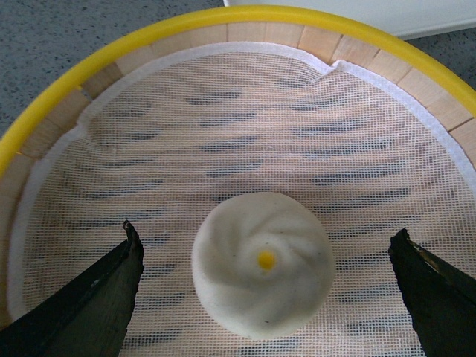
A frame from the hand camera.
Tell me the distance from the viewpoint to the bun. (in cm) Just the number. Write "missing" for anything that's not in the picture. 10.0
